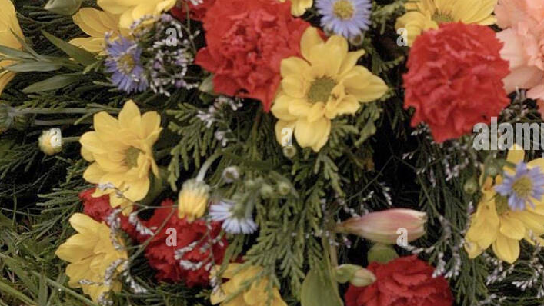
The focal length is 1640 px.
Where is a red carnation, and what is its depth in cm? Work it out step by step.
Pixel: (455, 78)
Edge pixels: (437, 140), (472, 24)
Apparent size = √((472 − 437)² + (140 − 24)²) = 121 px
Real size ≈ 5.0 cm
Distance = focal length × real size ÷ apparent size = 1640 × 5.0 ÷ 121 = 67.8 cm
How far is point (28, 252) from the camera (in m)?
0.791
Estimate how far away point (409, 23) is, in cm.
71.6
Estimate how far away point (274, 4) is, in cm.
70.7
